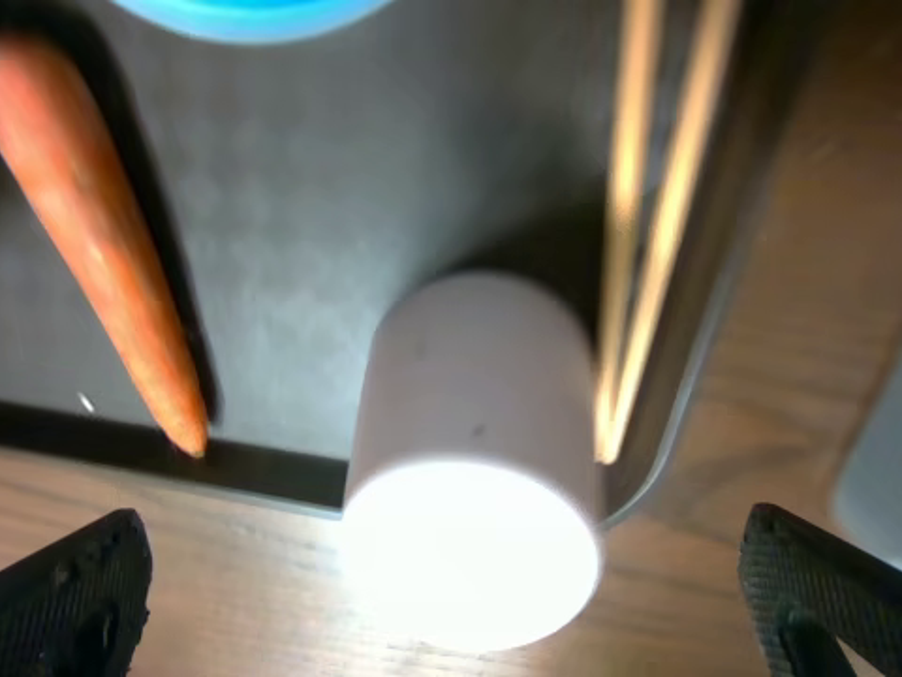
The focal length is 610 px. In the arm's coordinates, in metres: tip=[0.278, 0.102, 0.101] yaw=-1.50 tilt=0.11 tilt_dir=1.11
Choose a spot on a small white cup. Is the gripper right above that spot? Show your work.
Small white cup: pixel (470, 495)
Where the gripper would land: (443, 462)
Gap right in the image: about 0.005 m
Gap up in the image: about -0.007 m
Image right, in the arm's axes = (cos(yaw), sin(yaw)) = (cos(-1.50), sin(-1.50)) = (0.071, -0.997)
Image up, in the arm's axes = (-sin(yaw), cos(yaw)) = (0.997, 0.071)
Move = gap right * image right + gap up * image up = 0.005 * (0.071, -0.997) + (-0.007) * (0.997, 0.071) = (-0.007, -0.005) m
New position = tip + move = (0.278, 0.102) + (-0.007, -0.005) = (0.271, 0.097) m
Length of the move = sqrt((-0.007)^2 + (-0.005)^2) = 0.009 m
Lined up (within 0.02 m)? 0.009 < 0.02, so yes
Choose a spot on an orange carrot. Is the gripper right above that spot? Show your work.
Orange carrot: pixel (36, 104)
Where the gripper would land: (443, 462)
Gap right in the image: about -0.115 m
Gap up in the image: about 0.065 m
Image right, in the arm's axes = (cos(yaw), sin(yaw)) = (cos(-1.50), sin(-1.50)) = (0.071, -0.997)
Image up, in the arm's axes = (-sin(yaw), cos(yaw)) = (0.997, 0.071)
Move = gap right * image right + gap up * image up = -0.115 * (0.071, -0.997) + 0.065 * (0.997, 0.071) = (0.057, 0.119) m
New position = tip + move = (0.278, 0.102) + (0.057, 0.119) = (0.335, 0.221) m
Length of the move = sqrt(0.057^2 + 0.119^2) = 0.132 m
Lined up (within 0.02 m)? 0.132 >= 0.02, so no
